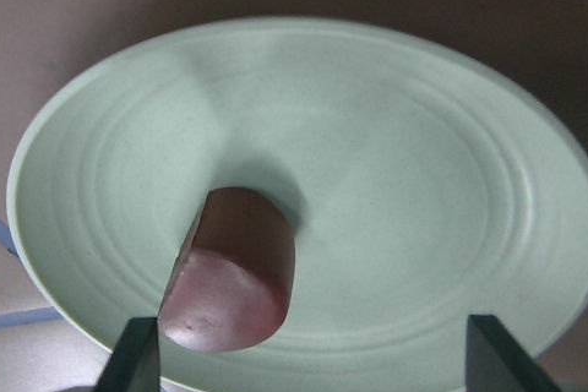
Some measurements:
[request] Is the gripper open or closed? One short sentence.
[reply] The gripper is open.
[request] How far forward until the jaws are level with the spot at (230,271)? Roughly is fine.
[reply] Roughly 19mm.
[request] Would you say the spot at (230,271) is left or right of the gripper?
[reply] It's left for the spot at (230,271).
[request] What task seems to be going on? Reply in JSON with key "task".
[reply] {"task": "picking up an item from a plate or placing it there"}
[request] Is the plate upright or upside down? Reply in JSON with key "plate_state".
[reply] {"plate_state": "upright"}
[request] As viewed from the wrist camera, by how much is the spot at (230,271) above or below the gripper's line? Roughly is fine.
[reply] 12mm up relative to the gripper axis.
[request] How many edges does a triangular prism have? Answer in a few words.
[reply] Nine edges
